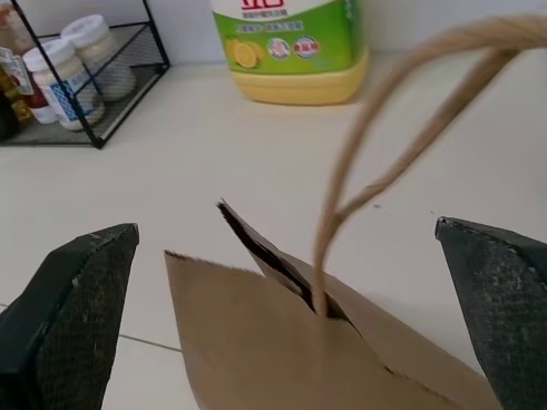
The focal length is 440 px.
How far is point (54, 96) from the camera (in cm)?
52.1
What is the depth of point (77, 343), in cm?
6.8
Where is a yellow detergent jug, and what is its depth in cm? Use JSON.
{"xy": [283, 12], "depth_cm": 40.8}
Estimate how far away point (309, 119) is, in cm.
45.5
